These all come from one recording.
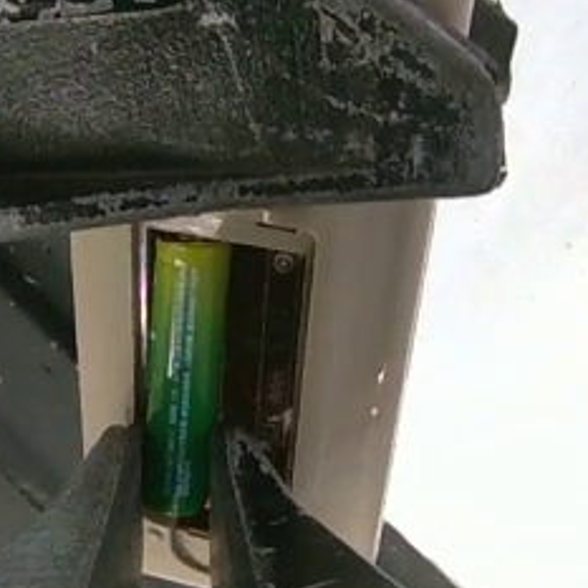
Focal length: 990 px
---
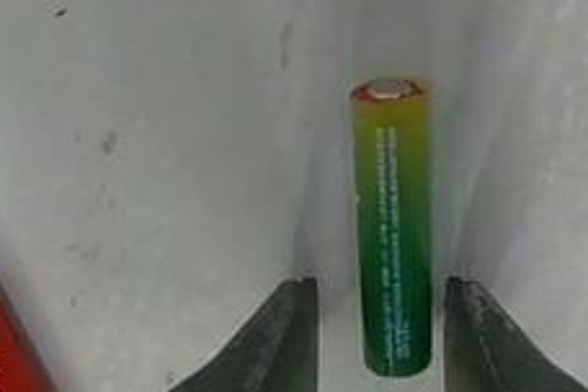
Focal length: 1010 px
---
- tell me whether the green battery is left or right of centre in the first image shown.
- left
